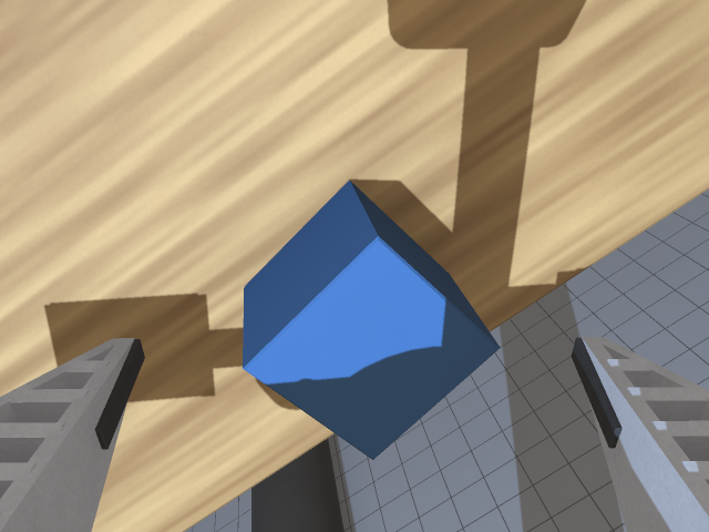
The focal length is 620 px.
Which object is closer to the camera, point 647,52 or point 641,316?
point 647,52

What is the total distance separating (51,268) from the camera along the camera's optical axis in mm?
137

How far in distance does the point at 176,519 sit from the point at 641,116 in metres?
0.16

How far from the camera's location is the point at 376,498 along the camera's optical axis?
61.2 centimetres

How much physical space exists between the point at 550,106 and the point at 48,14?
0.345ft

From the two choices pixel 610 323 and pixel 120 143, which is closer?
pixel 120 143

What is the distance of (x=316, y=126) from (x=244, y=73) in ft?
0.06

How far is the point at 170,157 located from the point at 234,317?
4.1cm

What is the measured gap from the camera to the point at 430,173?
0.464 ft

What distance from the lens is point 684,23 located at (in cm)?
13.6

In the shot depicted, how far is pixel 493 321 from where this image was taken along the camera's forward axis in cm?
16.1

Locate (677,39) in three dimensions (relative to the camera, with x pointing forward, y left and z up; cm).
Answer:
(13.7, -7.2, 5.0)

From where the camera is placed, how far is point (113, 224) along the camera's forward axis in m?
0.14

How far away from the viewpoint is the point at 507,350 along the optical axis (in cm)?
66.1

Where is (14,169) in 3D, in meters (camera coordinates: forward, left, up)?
(0.127, 0.070, 0.020)

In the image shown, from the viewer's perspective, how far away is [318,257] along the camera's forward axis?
0.400 ft

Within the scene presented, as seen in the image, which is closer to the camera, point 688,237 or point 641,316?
point 641,316

